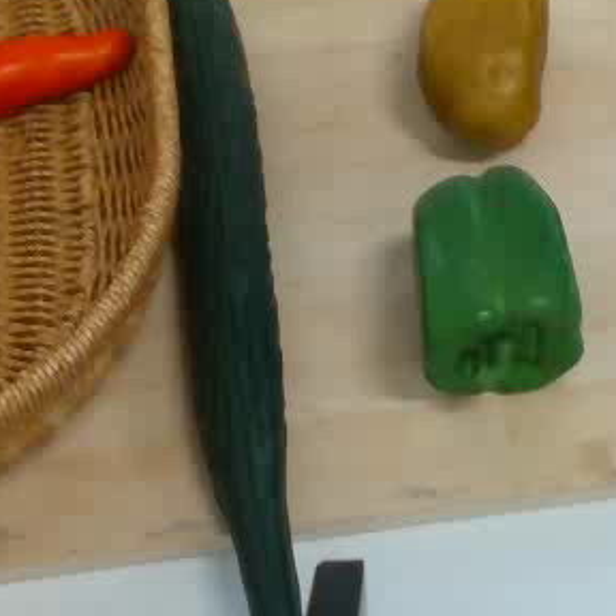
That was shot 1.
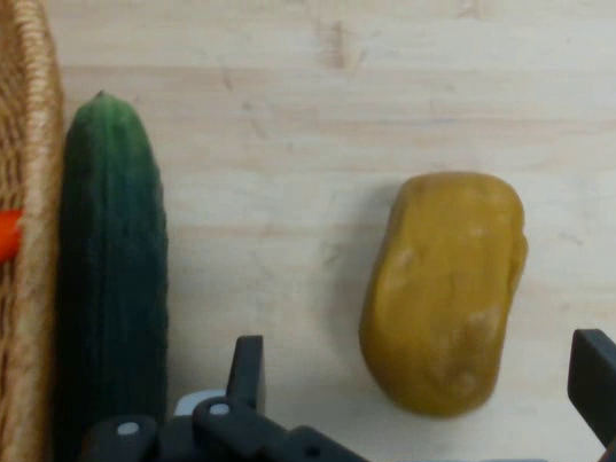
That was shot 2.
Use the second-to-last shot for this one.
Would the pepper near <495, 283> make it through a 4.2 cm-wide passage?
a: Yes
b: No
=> b: No
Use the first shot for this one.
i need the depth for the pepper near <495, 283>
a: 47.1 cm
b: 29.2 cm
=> a: 47.1 cm
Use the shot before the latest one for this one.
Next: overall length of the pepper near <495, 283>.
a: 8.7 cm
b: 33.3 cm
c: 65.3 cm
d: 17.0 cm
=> a: 8.7 cm
